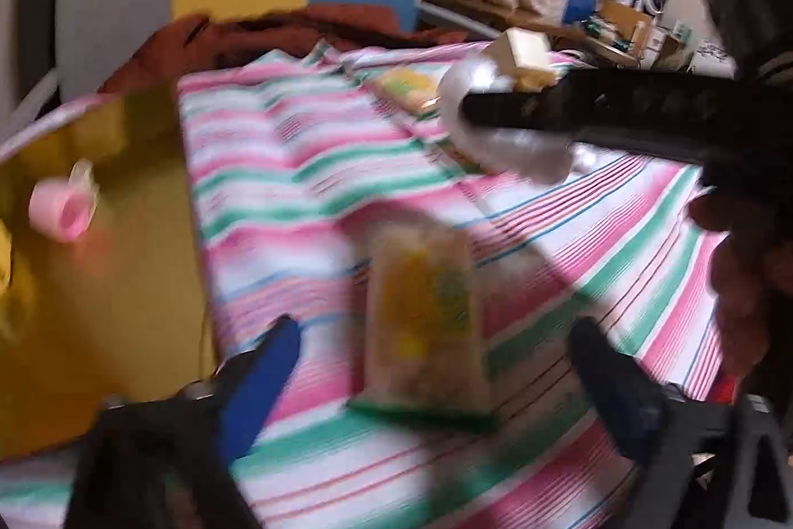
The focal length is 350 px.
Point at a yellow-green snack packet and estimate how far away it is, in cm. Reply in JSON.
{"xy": [425, 320], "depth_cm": 15.0}
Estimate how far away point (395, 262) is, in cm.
17.0
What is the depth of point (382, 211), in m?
0.222
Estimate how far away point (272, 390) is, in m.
0.087
